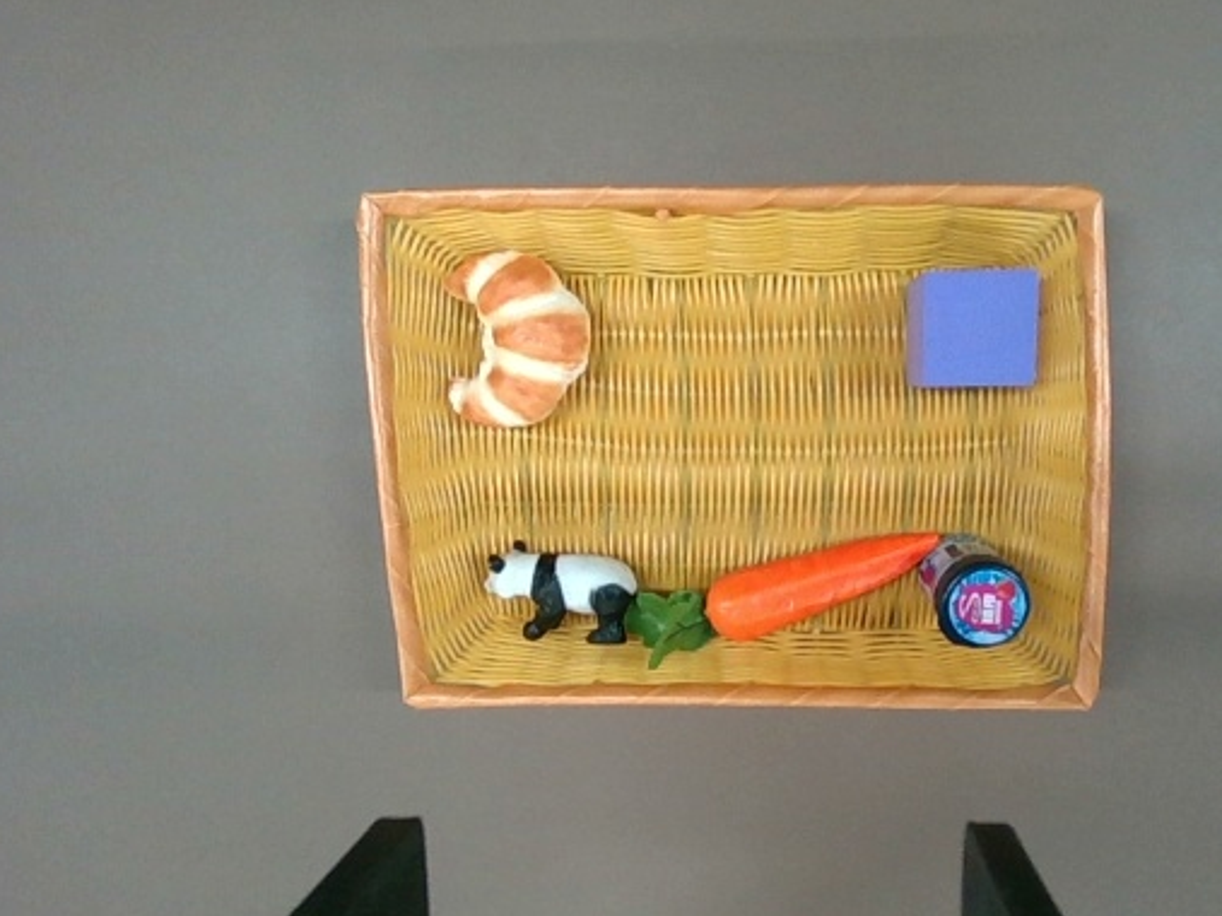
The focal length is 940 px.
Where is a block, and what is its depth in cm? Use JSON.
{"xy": [972, 321], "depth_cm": 49.2}
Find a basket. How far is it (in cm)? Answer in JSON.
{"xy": [741, 425], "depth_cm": 56.3}
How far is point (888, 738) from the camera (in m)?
0.591
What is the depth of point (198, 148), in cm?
54.9
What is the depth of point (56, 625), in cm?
59.0
